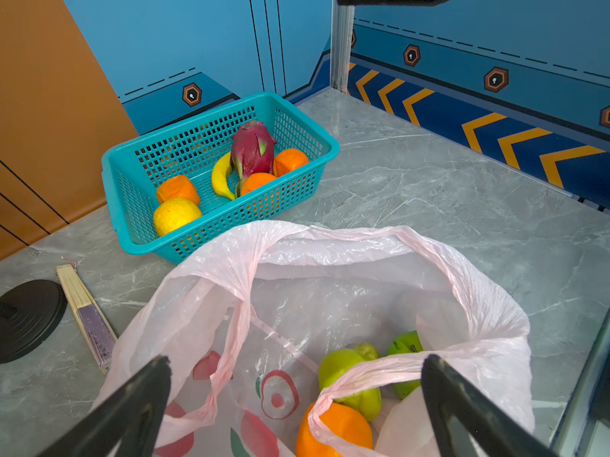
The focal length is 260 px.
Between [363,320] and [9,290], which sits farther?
[9,290]

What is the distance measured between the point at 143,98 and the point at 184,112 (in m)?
0.085

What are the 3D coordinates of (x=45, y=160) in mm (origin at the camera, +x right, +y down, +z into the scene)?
(-462, -114, 437)

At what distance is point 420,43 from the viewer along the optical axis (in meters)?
0.607

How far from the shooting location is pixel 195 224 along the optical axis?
0.339 metres

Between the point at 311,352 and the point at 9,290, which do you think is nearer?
the point at 311,352

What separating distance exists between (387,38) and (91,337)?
83.9 cm

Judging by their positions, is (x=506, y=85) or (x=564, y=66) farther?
(x=506, y=85)

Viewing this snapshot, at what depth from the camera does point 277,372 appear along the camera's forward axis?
0.328 metres

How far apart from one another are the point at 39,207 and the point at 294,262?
556 mm

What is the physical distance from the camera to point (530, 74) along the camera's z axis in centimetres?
49.9

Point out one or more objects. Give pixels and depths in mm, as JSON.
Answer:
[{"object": "plastic bag", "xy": [335, 253], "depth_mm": 233}]

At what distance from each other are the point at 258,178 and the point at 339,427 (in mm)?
352

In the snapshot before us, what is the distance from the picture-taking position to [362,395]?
262 millimetres

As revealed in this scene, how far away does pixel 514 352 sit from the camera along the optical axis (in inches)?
7.48

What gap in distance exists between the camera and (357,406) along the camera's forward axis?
26.4cm

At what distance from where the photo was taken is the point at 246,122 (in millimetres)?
504

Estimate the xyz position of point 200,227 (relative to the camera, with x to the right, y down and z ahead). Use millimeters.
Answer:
(-151, -2, 364)
